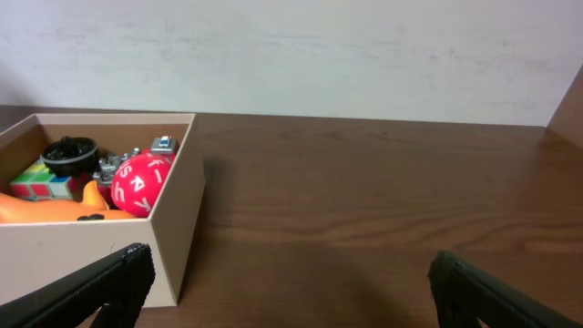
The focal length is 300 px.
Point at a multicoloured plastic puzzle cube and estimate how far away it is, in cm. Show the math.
Pixel: (37, 186)
Endpoints: (20, 175), (73, 194)
Span in pixels = √((73 - 20)² + (194 - 175)²) = 56 px
True span ≈ 6.0 cm
Distance = focal length · true span / span in pixels = 300 · 6.0 / 56 = 32.1 cm
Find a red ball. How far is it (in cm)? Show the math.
Pixel: (142, 172)
Endpoints: (125, 211), (150, 154)
Span in pixels = √((150 - 125)² + (211 - 154)²) = 62 px
True span ≈ 5.8 cm
Distance = focal length · true span / span in pixels = 300 · 5.8 / 62 = 28.1 cm
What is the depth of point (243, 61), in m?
0.55
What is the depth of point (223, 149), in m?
0.48
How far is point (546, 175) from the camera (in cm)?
45.5
